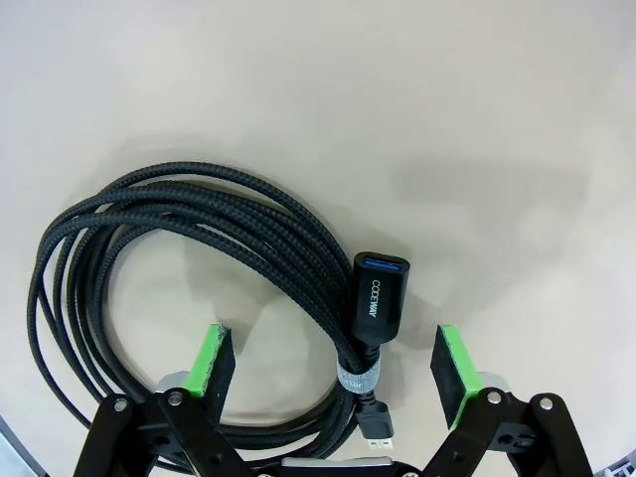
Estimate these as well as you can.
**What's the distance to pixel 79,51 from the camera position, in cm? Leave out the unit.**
10.3

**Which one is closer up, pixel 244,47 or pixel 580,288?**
pixel 244,47

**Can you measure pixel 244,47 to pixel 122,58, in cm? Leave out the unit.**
4.7

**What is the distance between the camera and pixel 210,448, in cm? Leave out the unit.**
7.3

